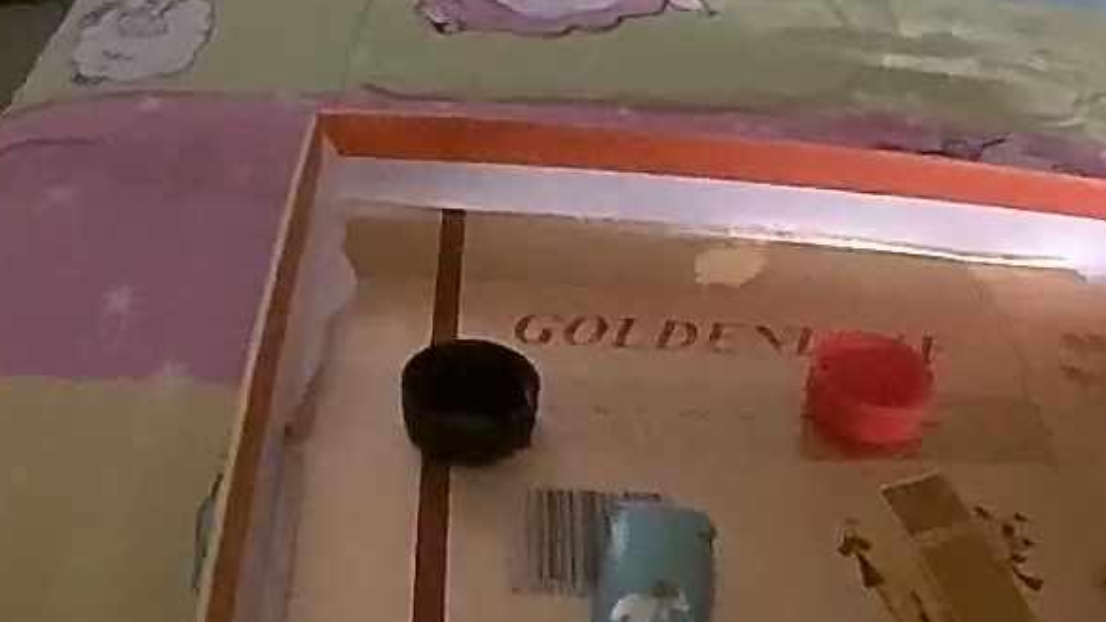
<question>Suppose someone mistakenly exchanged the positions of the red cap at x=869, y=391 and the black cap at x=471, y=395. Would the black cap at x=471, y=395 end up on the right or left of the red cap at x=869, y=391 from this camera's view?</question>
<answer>right</answer>
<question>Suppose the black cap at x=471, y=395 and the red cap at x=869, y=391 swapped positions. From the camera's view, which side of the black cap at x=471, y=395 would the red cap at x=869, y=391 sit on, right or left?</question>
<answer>left</answer>
